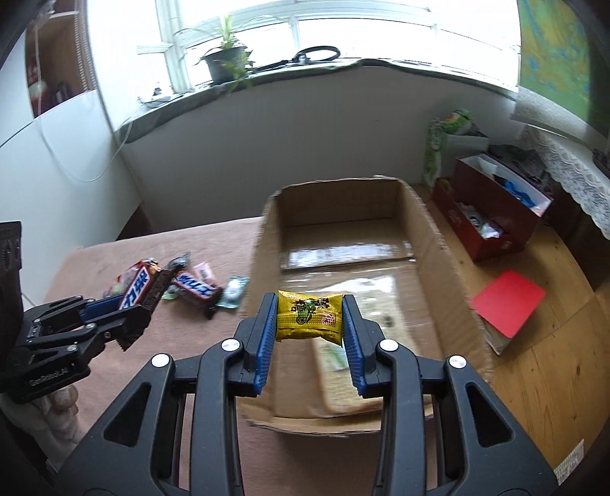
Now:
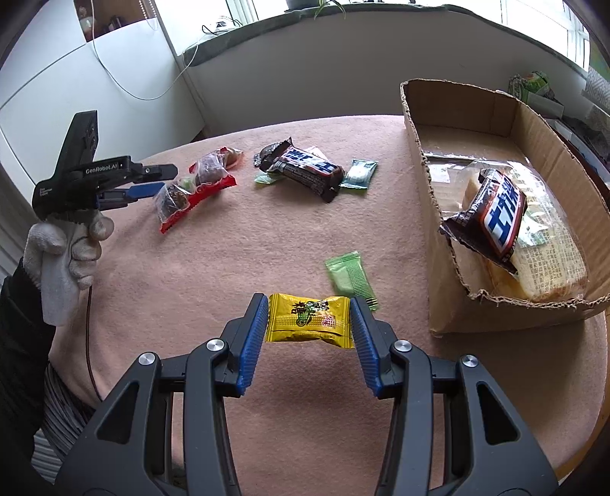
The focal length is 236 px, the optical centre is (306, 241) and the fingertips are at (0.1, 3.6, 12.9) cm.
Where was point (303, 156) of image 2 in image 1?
[190, 281]
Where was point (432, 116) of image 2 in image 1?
[309, 216]
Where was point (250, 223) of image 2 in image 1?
[159, 335]
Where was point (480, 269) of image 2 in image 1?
[313, 379]
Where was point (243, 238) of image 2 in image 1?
[155, 346]
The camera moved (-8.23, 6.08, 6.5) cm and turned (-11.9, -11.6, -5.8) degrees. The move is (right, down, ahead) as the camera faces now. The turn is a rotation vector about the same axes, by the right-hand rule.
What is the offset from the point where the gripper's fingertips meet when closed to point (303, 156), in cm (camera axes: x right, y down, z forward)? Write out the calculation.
Same point in image 1: (190, 281)
Lens distortion: too large to triangulate
Depth by eye ≈ 21.3 cm
Right of the camera ≈ -0.3 cm
Down from the camera ≈ -8.0 cm
From the fingertips = (right, down, depth) - fingertips = (-0.3, -8.0, 21.3) - (0.1, 3.6, 12.9) = (-0.4, -11.6, 8.4) cm
Between the fingers? no
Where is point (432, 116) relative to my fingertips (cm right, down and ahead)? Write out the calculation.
Same point in image 1: (309, 216)
Lens distortion: too large to triangulate
Depth by eye ≈ 23.3 cm
Right of the camera ≈ 15.7 cm
Down from the camera ≈ -15.5 cm
From the fingertips = (right, down, depth) - fingertips = (15.7, -15.5, 23.3) - (0.1, 3.6, 12.9) = (15.6, -19.1, 10.4) cm
Between the fingers? no
